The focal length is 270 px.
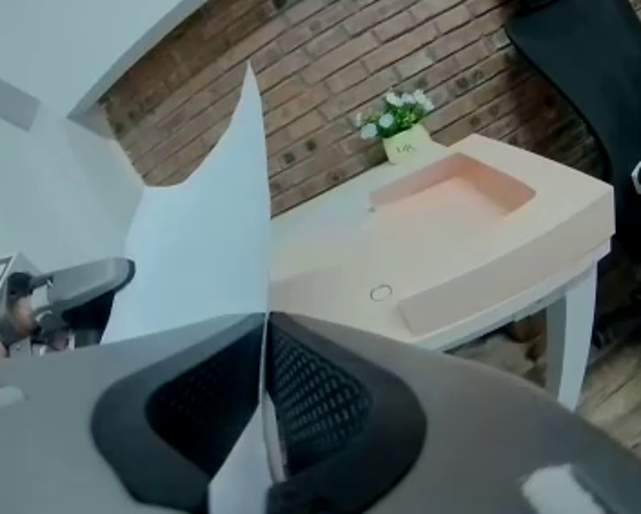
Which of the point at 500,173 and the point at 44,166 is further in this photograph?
the point at 44,166

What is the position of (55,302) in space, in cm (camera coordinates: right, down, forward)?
(-21.6, 5.4, 17.4)

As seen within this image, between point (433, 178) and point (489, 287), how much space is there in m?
0.31

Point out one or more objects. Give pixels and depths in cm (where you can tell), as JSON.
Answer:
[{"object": "paper", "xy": [209, 227]}, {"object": "tray", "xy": [471, 195], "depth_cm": 43.1}]

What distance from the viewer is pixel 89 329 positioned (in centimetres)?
21.4

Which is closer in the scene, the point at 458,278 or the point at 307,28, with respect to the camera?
the point at 458,278

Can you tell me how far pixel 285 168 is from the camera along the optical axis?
31.32 inches

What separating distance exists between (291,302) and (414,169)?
319 mm

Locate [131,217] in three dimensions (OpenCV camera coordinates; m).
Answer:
(-0.618, -0.104, 0.772)

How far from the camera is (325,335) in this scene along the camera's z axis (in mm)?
97

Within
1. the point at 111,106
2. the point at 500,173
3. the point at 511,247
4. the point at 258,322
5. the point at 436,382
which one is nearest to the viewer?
the point at 436,382

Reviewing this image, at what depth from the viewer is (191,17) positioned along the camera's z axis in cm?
54.2

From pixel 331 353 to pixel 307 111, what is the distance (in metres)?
0.76

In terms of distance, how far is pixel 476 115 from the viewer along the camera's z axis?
702 mm

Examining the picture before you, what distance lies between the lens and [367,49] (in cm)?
61.4

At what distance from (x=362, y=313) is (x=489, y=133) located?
2.365ft

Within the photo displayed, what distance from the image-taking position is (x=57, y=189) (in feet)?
1.88

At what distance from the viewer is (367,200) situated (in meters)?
0.63
